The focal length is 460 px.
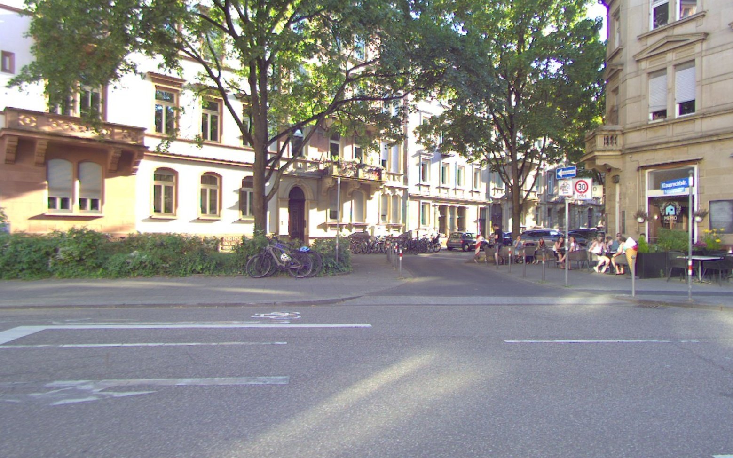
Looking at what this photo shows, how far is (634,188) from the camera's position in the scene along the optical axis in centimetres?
1968

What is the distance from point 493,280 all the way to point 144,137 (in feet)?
56.7

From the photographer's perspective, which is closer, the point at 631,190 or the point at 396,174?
the point at 631,190

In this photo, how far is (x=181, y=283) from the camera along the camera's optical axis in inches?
453

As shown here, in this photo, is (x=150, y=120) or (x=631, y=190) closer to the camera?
(x=631, y=190)

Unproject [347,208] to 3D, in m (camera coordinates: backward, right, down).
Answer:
(-31.33, -1.31, -1.36)

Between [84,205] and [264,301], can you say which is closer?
[264,301]

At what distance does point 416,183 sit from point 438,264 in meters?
19.0

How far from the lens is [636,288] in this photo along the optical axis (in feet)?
40.4

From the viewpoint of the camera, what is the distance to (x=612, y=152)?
2055cm

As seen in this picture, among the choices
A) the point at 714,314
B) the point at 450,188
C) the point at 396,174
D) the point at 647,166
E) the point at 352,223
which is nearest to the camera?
the point at 714,314

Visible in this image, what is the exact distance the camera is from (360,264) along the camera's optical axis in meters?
17.3

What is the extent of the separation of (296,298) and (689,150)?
16.4 metres

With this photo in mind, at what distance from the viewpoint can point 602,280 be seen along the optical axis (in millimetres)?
13815

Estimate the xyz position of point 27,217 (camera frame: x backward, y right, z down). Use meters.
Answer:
(-18.31, -13.77, -0.44)

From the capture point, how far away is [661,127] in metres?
18.8

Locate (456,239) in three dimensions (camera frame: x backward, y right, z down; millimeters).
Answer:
(-34144, 6535, 725)

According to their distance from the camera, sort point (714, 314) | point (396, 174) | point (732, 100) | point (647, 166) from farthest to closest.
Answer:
point (396, 174) > point (647, 166) > point (732, 100) > point (714, 314)

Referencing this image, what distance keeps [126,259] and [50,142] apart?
9.66 metres

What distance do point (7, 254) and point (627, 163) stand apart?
22379 millimetres

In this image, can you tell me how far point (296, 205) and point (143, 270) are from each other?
15.8 m

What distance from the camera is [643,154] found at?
19.4 meters

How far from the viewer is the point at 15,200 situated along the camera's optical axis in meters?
18.0
